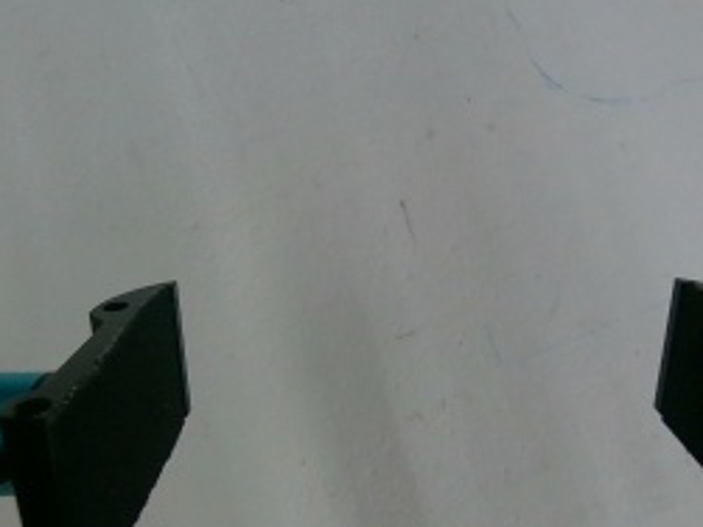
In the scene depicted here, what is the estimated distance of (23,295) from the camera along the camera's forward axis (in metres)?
0.20

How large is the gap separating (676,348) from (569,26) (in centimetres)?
16.2

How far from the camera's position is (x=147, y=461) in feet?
0.28

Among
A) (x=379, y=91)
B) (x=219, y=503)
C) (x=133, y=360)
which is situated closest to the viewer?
(x=133, y=360)

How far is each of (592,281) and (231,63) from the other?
0.486 ft

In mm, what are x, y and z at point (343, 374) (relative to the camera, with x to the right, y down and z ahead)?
(-3, 37, 204)

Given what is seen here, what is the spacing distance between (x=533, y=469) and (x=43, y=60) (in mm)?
218

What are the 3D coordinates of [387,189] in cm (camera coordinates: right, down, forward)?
(1.3, -2.6, 21.3)

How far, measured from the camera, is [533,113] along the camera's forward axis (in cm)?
21.9

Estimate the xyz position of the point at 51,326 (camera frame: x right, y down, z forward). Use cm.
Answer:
(-9.8, 2.1, 20.0)

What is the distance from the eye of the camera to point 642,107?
22.2cm

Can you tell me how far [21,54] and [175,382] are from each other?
0.17 meters

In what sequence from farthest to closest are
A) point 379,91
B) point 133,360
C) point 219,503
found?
point 379,91 → point 219,503 → point 133,360

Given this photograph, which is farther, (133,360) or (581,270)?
(581,270)

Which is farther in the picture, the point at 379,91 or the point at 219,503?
the point at 379,91

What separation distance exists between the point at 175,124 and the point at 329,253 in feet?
0.23

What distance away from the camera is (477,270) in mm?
211

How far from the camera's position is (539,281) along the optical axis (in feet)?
0.69

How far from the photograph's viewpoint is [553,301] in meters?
0.21

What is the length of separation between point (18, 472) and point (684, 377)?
0.310 feet

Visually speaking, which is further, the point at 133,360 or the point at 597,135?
the point at 597,135

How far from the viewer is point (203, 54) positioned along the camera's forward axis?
8.45 inches

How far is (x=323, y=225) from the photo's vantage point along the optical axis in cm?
21.0
